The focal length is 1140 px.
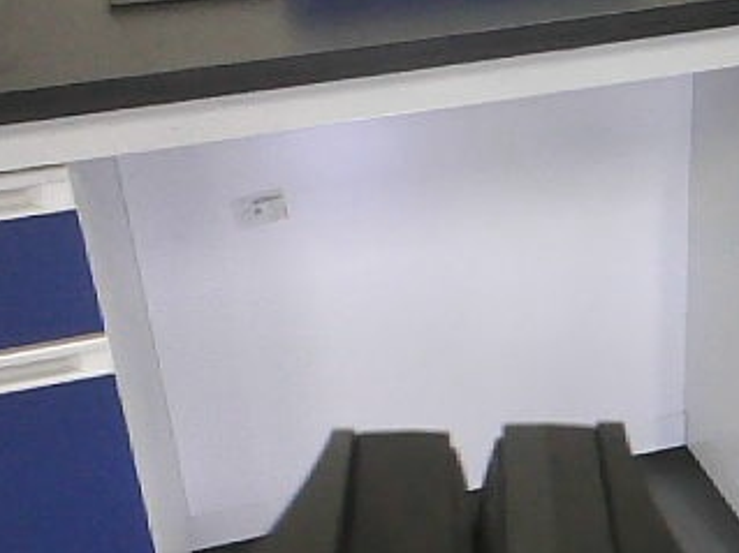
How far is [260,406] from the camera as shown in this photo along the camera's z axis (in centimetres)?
139.5

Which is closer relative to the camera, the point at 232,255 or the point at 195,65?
the point at 195,65

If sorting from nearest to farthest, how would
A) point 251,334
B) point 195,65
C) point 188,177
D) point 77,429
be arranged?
point 195,65
point 77,429
point 188,177
point 251,334

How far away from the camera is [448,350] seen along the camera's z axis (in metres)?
1.407

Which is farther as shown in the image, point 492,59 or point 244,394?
point 244,394

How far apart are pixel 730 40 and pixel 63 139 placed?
1.688ft

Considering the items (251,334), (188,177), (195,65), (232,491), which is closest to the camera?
(195,65)

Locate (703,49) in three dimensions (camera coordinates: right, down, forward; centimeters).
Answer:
(26.4, -18.0, 87.8)

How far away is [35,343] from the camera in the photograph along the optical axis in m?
0.919

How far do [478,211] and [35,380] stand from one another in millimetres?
575

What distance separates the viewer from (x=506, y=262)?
4.477 feet

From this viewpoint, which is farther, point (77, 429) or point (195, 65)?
point (77, 429)

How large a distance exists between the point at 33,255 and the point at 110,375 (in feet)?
0.398

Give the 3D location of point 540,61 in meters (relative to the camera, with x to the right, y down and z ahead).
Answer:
(0.131, -0.166, 0.860)

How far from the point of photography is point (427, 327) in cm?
138.5

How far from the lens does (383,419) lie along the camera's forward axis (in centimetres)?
143.7

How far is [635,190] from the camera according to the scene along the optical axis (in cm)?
135.5

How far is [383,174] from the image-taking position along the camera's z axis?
4.215ft

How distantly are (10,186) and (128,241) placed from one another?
0.360 m

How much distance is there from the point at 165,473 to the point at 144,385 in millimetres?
128

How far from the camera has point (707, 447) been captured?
1465mm

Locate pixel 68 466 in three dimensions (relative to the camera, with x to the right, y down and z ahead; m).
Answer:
(-0.246, 0.156, 0.974)

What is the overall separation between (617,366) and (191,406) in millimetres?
541
